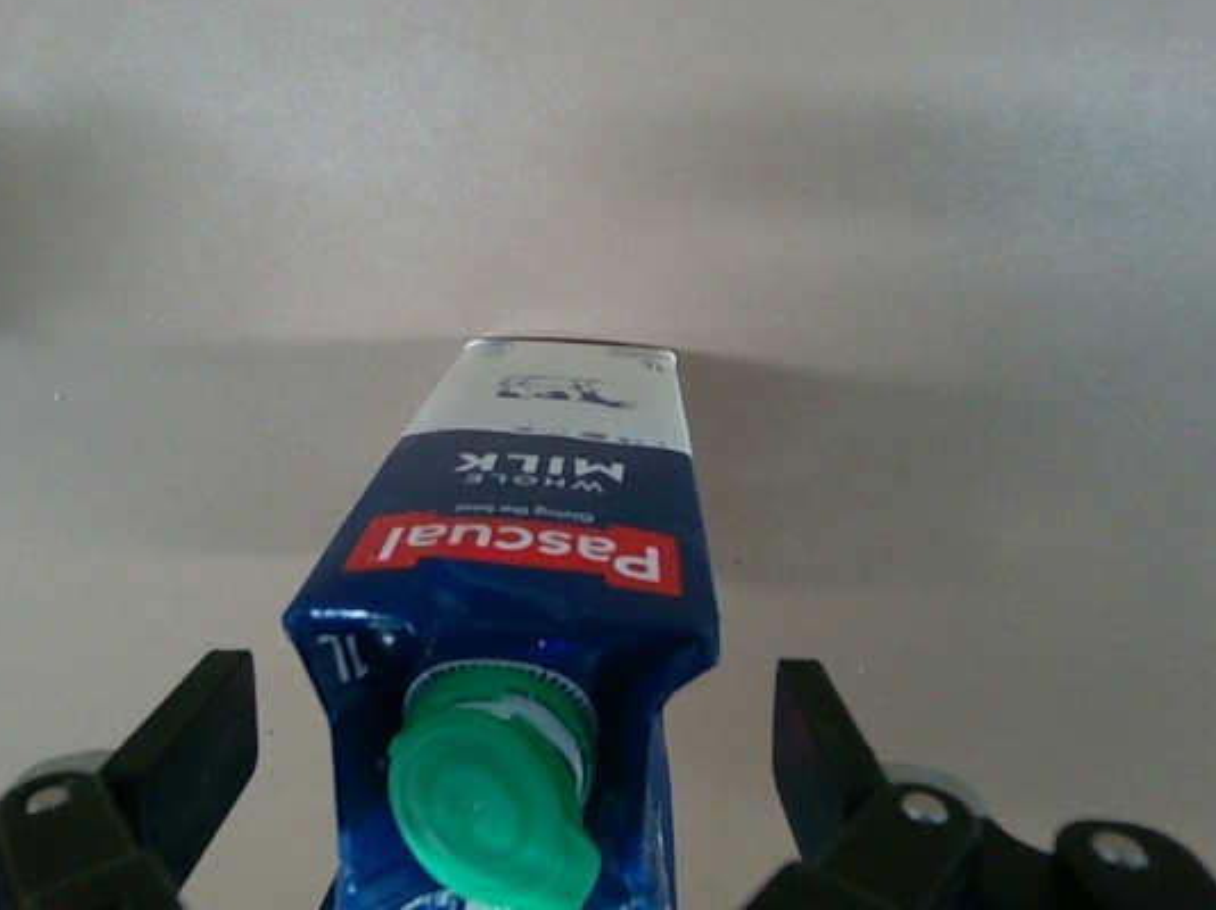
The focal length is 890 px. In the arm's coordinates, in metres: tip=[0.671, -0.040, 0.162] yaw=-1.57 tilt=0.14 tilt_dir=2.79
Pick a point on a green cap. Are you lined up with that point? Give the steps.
Green cap: pixel (490, 772)
Where the gripper would land: (516, 707)
Error right in the picture ≈ 0.002 m
Error up in the picture ≈ 0.016 m, after correcting for the viewing angle (in raw pixels, the point is below the landing spot)
Picture right, in the arm's axes = (cos(yaw), sin(yaw)) = (cos(-1.57), sin(-1.57)) = (0.001, -1.000)
Picture up, in the arm's axes = (-sin(yaw), cos(yaw)) = (1.000, 0.001)
Move = error right * picture right + error up * picture up = 0.002 * (0.001, -1.000) + 0.016 * (1.000, 0.001) = (0.016, -0.002) m
Target = tip + move = (0.671, -0.040) + (0.016, -0.002) = (0.687, -0.042) m
Distance to move = sqrt(0.016^2 + (-0.002)^2) = 0.016 m
Lined up (within 0.02 m)? 0.016 < 0.02, so yes
